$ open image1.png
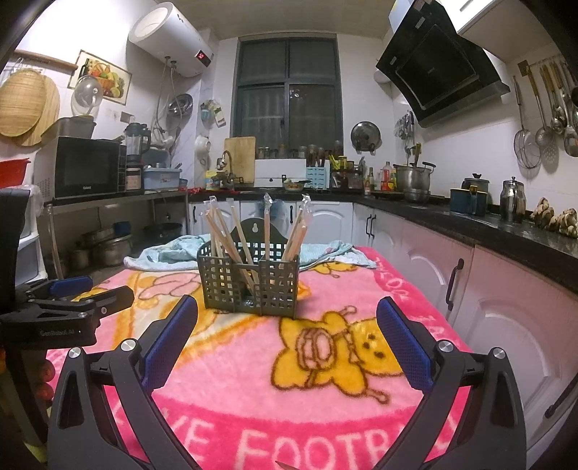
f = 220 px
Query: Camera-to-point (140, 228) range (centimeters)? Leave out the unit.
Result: 148
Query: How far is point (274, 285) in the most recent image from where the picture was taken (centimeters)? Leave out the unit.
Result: 36
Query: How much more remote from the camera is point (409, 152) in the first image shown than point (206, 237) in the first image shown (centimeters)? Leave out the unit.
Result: 87
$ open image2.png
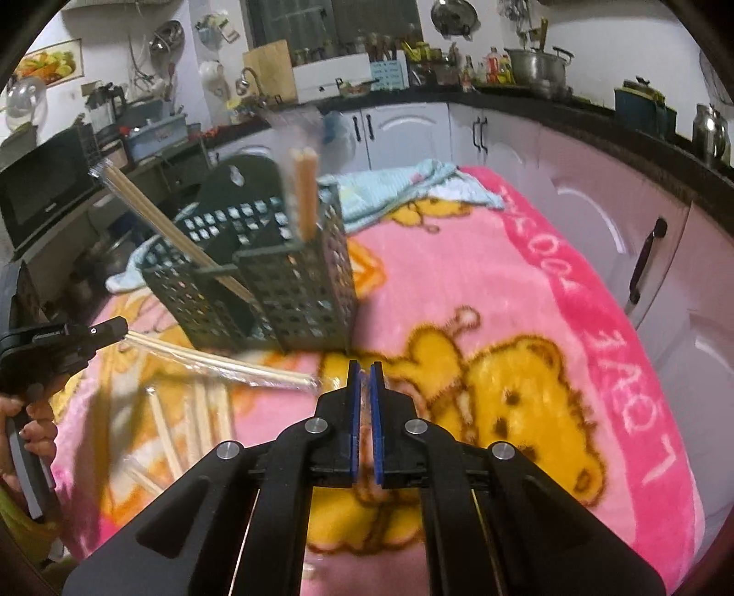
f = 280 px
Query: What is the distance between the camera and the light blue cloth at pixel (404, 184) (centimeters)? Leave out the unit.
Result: 44
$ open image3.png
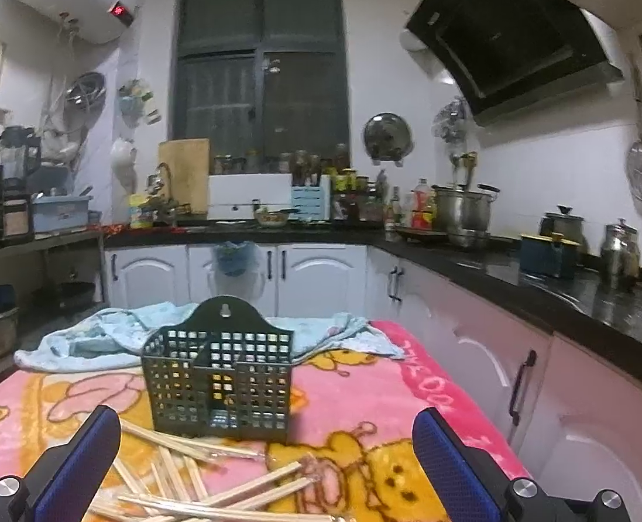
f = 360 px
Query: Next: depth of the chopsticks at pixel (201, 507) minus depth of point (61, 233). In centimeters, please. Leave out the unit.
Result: -98
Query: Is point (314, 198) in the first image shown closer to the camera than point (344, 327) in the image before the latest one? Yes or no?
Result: no
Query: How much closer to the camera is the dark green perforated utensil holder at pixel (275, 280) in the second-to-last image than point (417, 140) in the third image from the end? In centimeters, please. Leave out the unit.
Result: 125
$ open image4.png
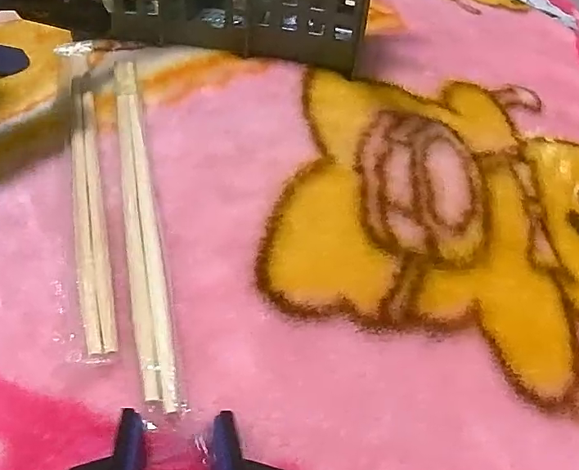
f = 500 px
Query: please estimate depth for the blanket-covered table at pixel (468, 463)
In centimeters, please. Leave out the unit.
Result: 12
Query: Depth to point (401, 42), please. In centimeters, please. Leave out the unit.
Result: 30
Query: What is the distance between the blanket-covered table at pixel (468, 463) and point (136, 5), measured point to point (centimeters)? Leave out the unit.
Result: 27
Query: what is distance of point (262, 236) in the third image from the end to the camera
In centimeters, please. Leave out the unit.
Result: 21
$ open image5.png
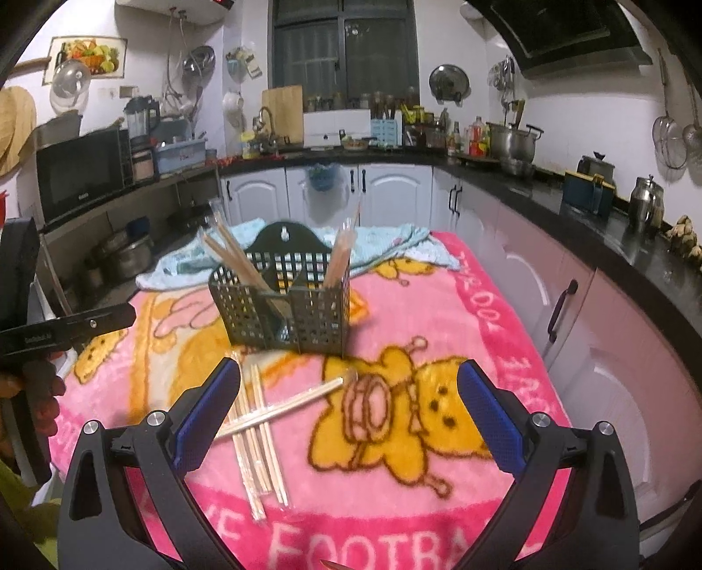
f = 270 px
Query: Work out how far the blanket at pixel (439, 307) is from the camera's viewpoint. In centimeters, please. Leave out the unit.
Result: 43
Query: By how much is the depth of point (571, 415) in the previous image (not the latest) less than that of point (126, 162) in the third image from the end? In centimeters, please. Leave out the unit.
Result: 167
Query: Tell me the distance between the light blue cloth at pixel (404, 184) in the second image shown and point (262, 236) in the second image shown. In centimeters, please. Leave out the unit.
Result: 31
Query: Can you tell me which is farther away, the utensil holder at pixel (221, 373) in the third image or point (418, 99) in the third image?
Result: point (418, 99) in the third image
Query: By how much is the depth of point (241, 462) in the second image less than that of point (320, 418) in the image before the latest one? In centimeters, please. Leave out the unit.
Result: 6
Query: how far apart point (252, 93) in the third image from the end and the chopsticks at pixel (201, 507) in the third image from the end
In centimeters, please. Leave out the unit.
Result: 236
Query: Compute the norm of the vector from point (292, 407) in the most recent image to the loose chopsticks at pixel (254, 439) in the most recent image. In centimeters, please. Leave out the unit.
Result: 6
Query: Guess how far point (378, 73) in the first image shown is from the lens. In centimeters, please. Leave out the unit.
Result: 164
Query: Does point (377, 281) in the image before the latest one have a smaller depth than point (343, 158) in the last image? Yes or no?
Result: yes
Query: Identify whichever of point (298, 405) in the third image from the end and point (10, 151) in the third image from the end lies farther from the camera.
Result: point (10, 151) in the third image from the end
